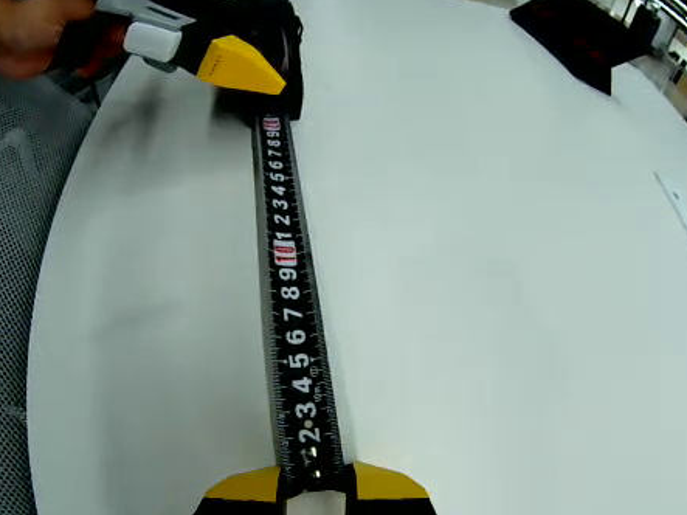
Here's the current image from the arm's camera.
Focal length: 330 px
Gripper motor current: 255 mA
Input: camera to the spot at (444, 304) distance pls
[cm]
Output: 14.9 cm
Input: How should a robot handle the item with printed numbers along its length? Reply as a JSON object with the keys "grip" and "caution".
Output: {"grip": "Hold the end of the strip gently but firmly, keeping it flat.", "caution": "Do not let go suddenly or bend it sharply, as it may snap back or crease."}
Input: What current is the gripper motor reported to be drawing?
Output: The gripper motor is reported to be drawing 255 mA.
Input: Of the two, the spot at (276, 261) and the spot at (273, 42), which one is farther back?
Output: the spot at (273, 42)
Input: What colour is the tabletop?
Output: The tabletop is white.
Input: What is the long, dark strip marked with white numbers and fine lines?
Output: It is the extended blade of a tape measure.
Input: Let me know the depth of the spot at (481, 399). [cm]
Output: 12.8 cm
